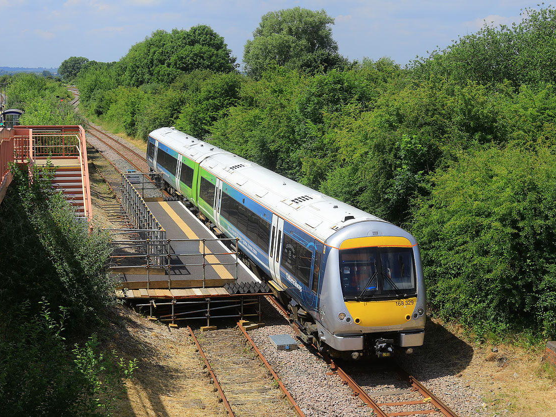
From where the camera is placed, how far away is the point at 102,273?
11.7 m

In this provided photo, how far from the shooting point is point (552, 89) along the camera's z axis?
62.5 ft

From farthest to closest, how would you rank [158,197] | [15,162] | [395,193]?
[158,197], [395,193], [15,162]

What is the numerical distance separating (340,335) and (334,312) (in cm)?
48

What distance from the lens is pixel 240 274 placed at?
15521 millimetres

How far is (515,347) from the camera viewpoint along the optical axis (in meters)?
11.6

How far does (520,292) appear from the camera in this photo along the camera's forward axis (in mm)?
11654

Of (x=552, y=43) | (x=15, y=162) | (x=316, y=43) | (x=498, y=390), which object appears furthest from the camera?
(x=316, y=43)

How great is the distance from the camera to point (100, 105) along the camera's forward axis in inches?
2761

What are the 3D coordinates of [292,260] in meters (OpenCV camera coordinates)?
(0.33, 1.19, 12.64)

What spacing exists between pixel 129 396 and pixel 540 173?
928 centimetres

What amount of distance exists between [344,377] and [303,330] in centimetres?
187

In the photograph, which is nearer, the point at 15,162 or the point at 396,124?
the point at 15,162

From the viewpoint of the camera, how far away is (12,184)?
12.3 m

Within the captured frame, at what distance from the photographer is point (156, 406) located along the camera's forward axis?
9.59m

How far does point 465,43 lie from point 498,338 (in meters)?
16.5

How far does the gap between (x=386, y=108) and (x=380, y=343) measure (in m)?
8.60

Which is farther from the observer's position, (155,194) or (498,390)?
(155,194)

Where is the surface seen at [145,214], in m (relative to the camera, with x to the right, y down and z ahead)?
(-4.52, 0.20, 19.05)

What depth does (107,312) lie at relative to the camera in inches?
505

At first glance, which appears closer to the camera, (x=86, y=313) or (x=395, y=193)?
(x=86, y=313)

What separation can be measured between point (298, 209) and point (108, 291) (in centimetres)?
469

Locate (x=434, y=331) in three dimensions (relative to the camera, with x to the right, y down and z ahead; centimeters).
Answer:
(382, 302, 1354)
